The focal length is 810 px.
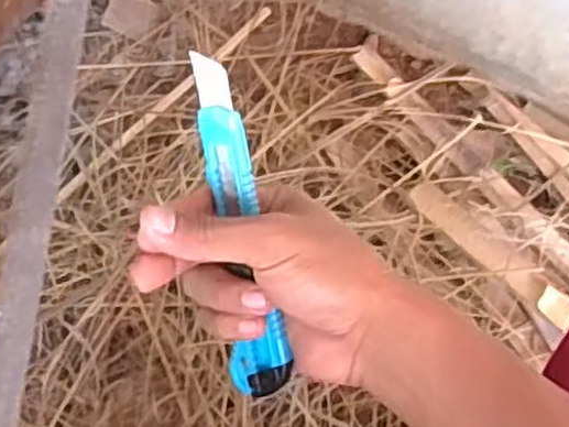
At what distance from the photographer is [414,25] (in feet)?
3.29

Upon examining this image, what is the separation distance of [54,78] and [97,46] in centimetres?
67.8

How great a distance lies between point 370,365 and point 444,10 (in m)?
0.68

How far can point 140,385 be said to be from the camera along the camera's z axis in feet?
2.43

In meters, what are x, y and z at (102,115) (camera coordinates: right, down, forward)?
(-0.210, -0.114, 0.947)

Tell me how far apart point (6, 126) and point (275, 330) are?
0.73 meters

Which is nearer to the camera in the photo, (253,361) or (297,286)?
(297,286)

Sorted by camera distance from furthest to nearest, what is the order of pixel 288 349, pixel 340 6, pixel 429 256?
pixel 340 6 → pixel 429 256 → pixel 288 349

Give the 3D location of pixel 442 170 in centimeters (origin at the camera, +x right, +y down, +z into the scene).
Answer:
(17.8, -4.9, 90.4)

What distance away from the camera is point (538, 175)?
2.974 ft

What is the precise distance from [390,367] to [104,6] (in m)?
0.81

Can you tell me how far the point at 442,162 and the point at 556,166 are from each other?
127 mm

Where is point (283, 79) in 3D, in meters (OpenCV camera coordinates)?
(-0.001, -0.157, 0.950)

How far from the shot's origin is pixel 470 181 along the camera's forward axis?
89.5 centimetres

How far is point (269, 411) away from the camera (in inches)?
28.52

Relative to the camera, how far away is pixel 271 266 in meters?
0.35

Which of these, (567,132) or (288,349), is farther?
(567,132)

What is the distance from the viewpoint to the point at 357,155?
91.0 centimetres

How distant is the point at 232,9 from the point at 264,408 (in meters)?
0.53

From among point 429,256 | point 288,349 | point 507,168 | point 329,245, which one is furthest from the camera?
point 507,168

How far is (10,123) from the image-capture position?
1014 mm

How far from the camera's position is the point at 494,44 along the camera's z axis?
93.6cm

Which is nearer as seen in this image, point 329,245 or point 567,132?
point 329,245
